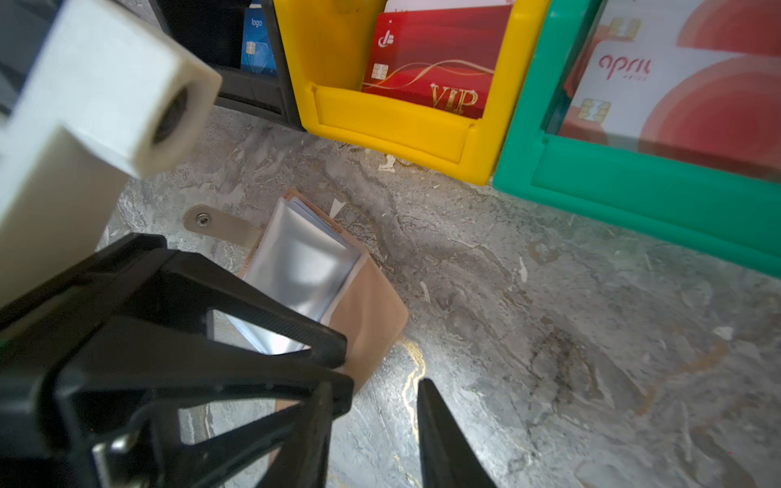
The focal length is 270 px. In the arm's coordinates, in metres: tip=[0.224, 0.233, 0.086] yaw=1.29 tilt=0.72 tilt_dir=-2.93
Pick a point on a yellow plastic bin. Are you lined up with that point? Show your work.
Yellow plastic bin: at (326, 29)
Where the gripper would land if lowered vertically: (376, 396)
Error right in the picture: about -0.040 m
Error up in the picture: about 0.172 m
Picture right, in the arm's axes = (cos(yaw), sin(yaw)) = (cos(1.29), sin(1.29)) = (0.277, 0.961)
Picture up, in the arm's axes = (-sin(yaw), cos(yaw)) = (-0.961, 0.277)
Move = error right * picture right + error up * picture up = -0.040 * (0.277, 0.961) + 0.172 * (-0.961, 0.277) = (-0.176, 0.009) m
Target = tip + move = (0.224, 0.233) + (-0.176, 0.009) = (0.048, 0.242) m
Distance to move = sqrt((-0.176)^2 + 0.009^2) = 0.176 m
Lined up (within 0.02 m)? 0.176 >= 0.02, so no
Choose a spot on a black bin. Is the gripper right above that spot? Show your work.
Black bin: at (204, 24)
Where the gripper would land if lowered vertically: (376, 396)
Error right in the picture: about -0.155 m
Error up in the picture: about 0.222 m
Picture right, in the arm's axes = (cos(yaw), sin(yaw)) = (cos(1.29), sin(1.29)) = (0.277, 0.961)
Picture up, in the arm's axes = (-sin(yaw), cos(yaw)) = (-0.961, 0.277)
Move = error right * picture right + error up * picture up = -0.155 * (0.277, 0.961) + 0.222 * (-0.961, 0.277) = (-0.256, -0.087) m
Target = tip + move = (0.224, 0.233) + (-0.256, -0.087) = (-0.032, 0.146) m
Distance to move = sqrt((-0.256)^2 + (-0.087)^2) = 0.270 m
Lined up (within 0.02 m)? 0.270 >= 0.02, so no
